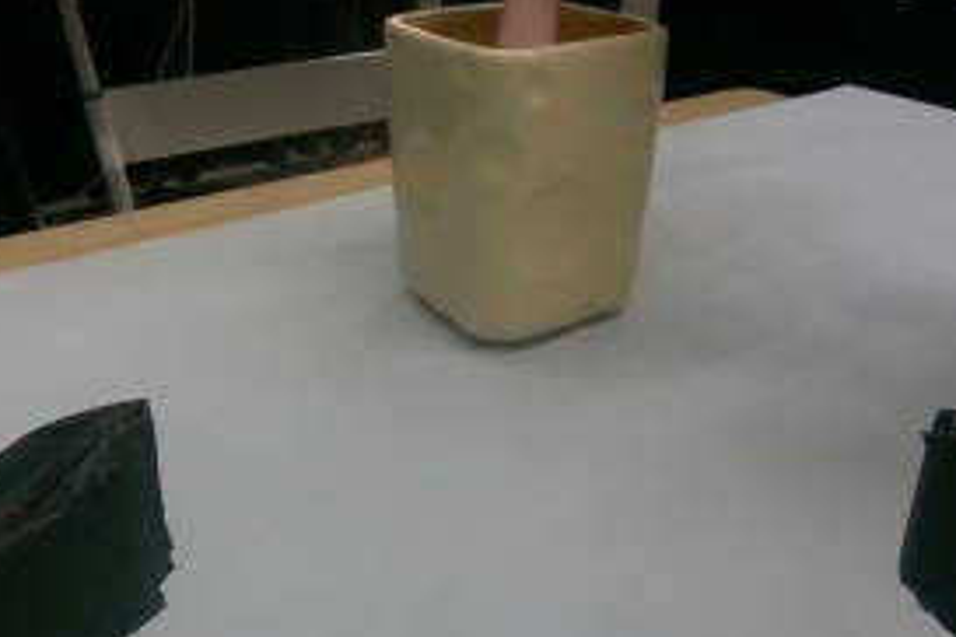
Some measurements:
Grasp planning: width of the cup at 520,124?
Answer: 3.8 inches
